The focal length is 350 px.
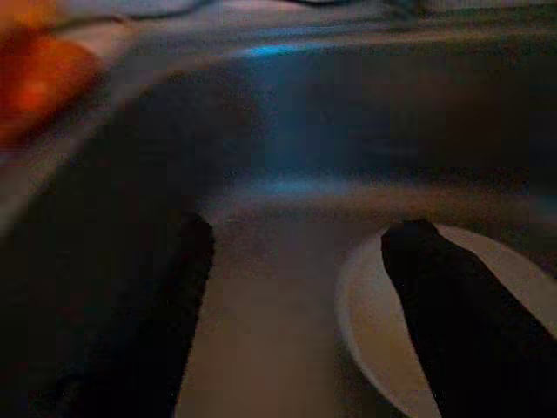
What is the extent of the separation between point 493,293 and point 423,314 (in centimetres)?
1.8

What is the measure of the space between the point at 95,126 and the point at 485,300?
11.15 inches

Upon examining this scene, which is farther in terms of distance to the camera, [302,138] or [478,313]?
[302,138]

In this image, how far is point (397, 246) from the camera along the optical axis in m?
0.096

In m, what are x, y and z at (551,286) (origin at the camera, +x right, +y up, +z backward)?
(0.222, -0.066, -0.284)

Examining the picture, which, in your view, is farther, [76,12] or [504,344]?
[76,12]

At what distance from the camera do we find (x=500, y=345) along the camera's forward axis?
60 mm

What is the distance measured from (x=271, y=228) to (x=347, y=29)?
207 millimetres

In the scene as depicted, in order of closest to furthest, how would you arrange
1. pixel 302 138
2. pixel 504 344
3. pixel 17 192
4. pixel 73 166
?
pixel 504 344
pixel 17 192
pixel 73 166
pixel 302 138

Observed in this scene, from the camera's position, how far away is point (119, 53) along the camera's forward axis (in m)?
0.345

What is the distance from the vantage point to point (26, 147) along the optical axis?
24.3cm

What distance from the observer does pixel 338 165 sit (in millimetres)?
374

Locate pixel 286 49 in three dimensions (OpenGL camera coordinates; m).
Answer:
(0.007, 0.137, -0.308)

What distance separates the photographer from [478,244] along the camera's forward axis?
317 millimetres

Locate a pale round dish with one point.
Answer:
[378,311]

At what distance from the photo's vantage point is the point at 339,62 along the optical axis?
12.01 inches

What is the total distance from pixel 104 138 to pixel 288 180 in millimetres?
194

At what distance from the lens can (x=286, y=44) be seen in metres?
0.310
